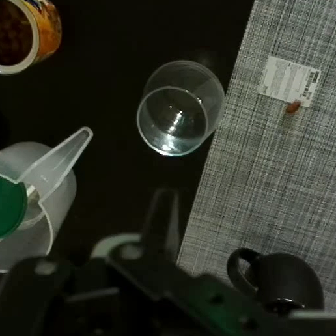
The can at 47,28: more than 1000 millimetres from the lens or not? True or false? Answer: False.
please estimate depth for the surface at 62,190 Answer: 554 millimetres from the camera.
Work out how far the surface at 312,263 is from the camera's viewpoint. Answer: I'd say 623 millimetres.
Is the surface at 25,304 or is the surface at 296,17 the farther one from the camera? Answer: the surface at 296,17
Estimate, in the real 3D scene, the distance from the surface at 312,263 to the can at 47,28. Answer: Looks like 436 millimetres.
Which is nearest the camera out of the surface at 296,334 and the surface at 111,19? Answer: The surface at 296,334 is in front.
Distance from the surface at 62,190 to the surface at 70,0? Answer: roughly 215 millimetres
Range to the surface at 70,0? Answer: Roughly 550 millimetres from the viewpoint.
